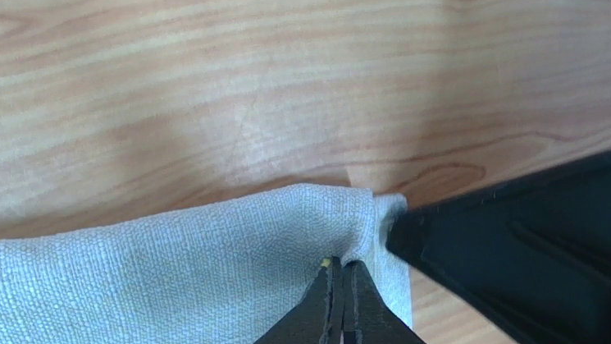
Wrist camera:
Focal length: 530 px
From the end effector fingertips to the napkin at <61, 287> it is 7.0 cm.
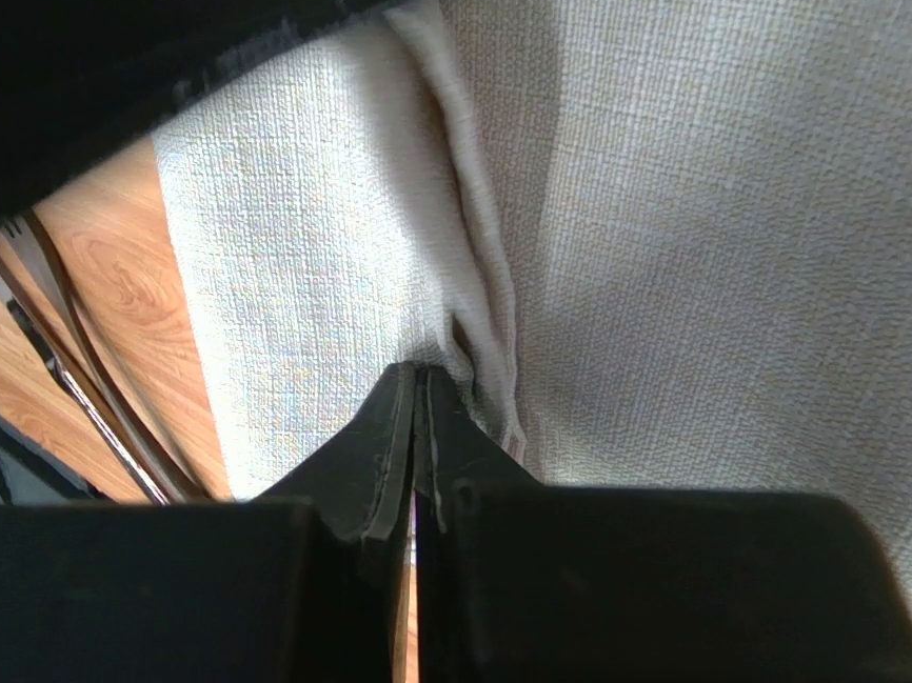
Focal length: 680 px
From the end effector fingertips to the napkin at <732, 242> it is 7.4 cm.
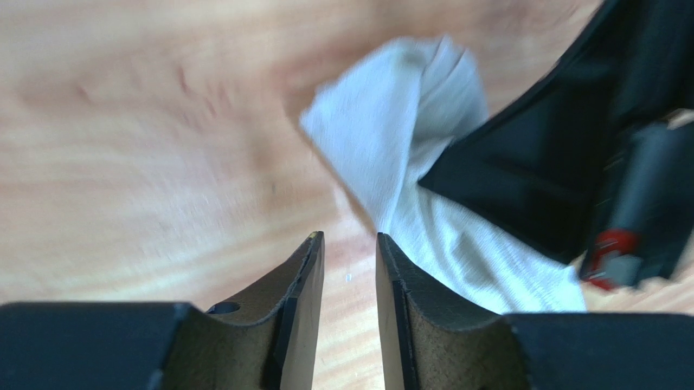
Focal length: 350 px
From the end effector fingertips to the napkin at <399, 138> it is 5.4 cm.
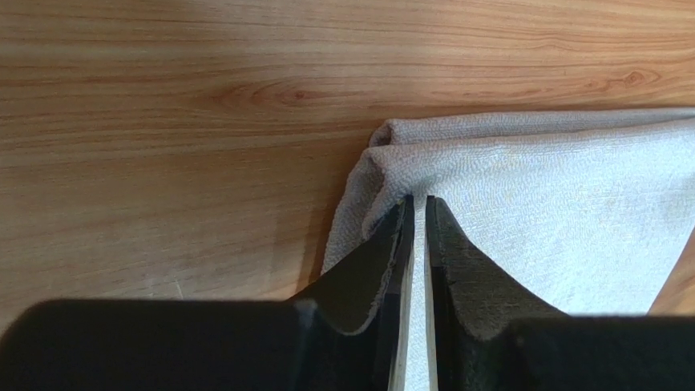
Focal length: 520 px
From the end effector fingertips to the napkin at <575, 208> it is 9.2 cm.
